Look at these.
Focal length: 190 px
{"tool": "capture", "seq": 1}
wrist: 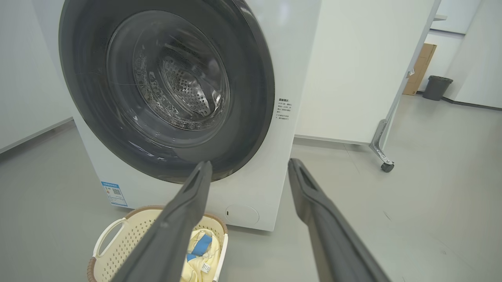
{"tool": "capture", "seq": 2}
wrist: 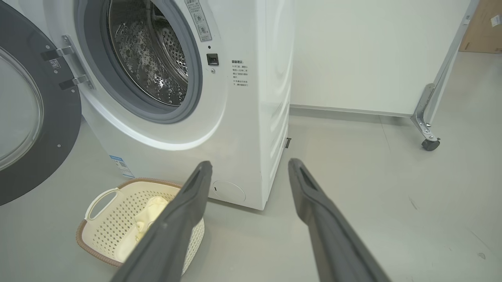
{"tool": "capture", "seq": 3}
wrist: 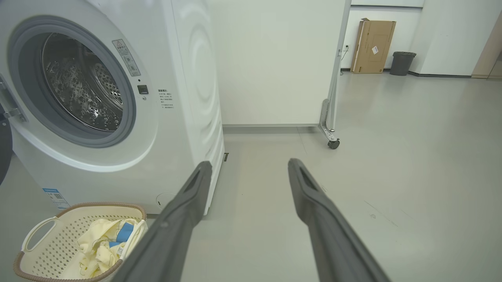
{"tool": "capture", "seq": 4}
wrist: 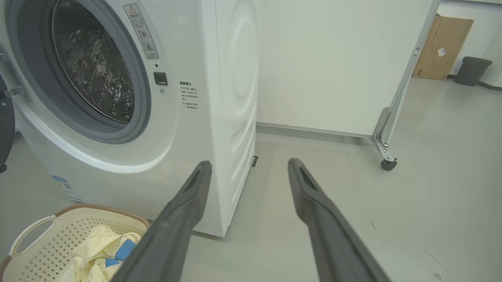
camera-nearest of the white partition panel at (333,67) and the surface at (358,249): The surface at (358,249).
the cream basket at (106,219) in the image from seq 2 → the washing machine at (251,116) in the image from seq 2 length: 49.9 centimeters.
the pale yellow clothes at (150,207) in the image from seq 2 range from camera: 50.0 centimeters.
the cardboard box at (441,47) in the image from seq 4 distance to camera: 218.0 centimeters.
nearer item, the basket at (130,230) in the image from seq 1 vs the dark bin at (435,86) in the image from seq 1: The basket.
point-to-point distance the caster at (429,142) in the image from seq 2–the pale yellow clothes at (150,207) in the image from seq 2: 106.5 centimeters.
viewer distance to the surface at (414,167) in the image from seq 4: 89.4 centimeters.
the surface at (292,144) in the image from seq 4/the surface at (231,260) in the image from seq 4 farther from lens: The surface at (292,144) in the image from seq 4.
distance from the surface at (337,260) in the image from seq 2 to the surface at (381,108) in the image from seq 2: 109.7 centimeters.
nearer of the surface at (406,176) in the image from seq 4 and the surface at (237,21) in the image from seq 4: The surface at (237,21) in the image from seq 4.
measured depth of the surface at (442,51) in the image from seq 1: 260.3 centimeters.
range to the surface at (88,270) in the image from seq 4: 41.3 centimeters.
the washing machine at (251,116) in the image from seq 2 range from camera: 40.6 centimeters.
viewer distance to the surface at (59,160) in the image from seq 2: 49.2 centimeters.
